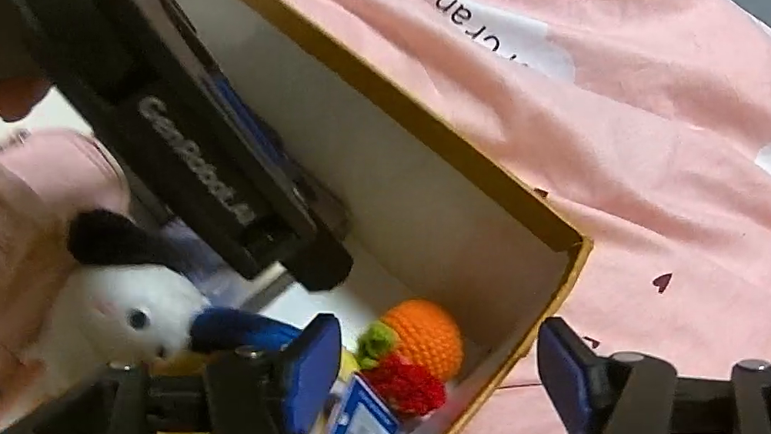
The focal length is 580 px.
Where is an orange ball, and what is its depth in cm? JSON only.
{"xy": [427, 334], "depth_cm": 24.6}
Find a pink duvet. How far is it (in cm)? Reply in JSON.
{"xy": [756, 212], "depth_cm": 42.4}
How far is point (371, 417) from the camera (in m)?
0.218
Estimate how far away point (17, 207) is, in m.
0.202
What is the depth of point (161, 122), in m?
0.096
